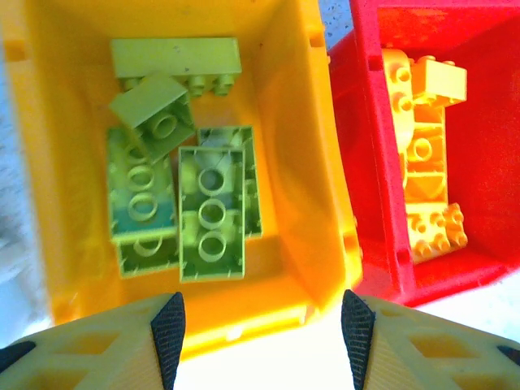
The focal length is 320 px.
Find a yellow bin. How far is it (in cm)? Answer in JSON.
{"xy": [304, 262], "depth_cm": 17.3}
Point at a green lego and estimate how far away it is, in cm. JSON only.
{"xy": [210, 171], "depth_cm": 16.2}
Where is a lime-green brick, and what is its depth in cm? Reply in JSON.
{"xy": [154, 111], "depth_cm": 14.1}
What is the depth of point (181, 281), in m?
0.15
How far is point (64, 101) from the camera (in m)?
0.13
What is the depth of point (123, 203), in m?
0.15
